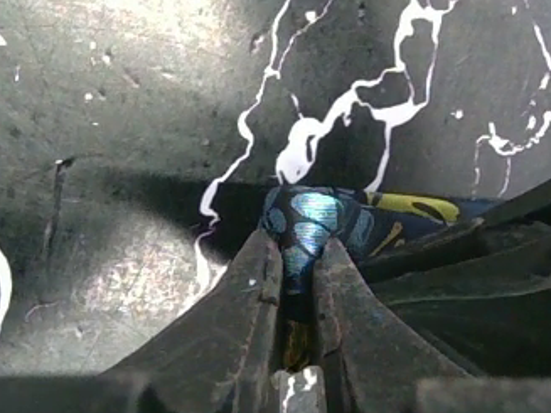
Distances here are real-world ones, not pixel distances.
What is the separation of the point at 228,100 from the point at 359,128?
0.04 meters

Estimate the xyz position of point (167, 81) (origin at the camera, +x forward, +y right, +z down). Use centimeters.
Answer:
(18.8, -2.8, -3.2)

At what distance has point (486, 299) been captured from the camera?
0.15 m

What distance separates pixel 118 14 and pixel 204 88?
0.03 m

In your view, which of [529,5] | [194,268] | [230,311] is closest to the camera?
[230,311]

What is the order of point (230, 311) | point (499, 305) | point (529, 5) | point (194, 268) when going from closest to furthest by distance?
point (230, 311), point (499, 305), point (194, 268), point (529, 5)

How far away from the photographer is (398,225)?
0.21 metres

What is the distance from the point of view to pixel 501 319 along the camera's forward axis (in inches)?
6.05

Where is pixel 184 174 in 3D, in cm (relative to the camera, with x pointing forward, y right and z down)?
(19.5, -2.4, -0.9)

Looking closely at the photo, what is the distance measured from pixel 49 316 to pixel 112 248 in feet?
0.07

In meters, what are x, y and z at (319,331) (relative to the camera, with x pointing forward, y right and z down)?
(0.097, 0.006, 0.016)

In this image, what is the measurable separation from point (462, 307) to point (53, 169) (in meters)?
0.10

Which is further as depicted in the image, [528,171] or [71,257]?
[528,171]

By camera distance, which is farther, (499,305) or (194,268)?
(194,268)

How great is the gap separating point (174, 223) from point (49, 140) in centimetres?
3.9

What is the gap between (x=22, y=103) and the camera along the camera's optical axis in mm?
175

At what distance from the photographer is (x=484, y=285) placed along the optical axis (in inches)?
6.13

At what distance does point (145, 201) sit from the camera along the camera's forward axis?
193 mm

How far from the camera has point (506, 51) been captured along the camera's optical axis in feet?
0.77

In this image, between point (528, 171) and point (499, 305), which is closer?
point (499, 305)

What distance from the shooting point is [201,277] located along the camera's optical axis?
0.669 ft

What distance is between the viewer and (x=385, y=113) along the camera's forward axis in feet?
0.71
